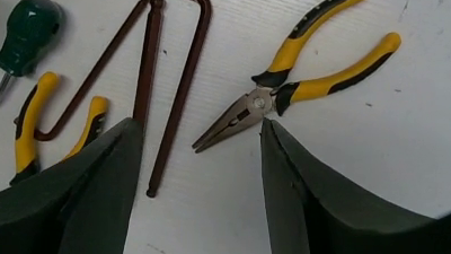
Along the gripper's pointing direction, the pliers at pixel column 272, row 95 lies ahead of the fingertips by 107 mm.
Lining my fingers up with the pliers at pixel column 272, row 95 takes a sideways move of 43 mm right.
